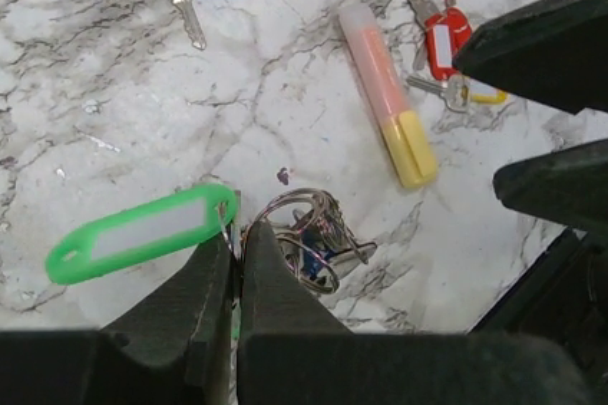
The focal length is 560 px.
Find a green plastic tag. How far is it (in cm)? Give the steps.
Location: (175, 221)
Edge pixels: (46, 266), (235, 202)
Apparent size = sqrt((235 - 46)^2 + (266 - 202)^2) = 200 px
Real size: about 4.8 cm
Depth = focal length * real size / apparent size = 560 * 4.8 / 200 = 13.4 cm
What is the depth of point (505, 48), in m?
0.120
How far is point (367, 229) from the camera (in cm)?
32.3
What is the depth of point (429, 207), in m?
0.350
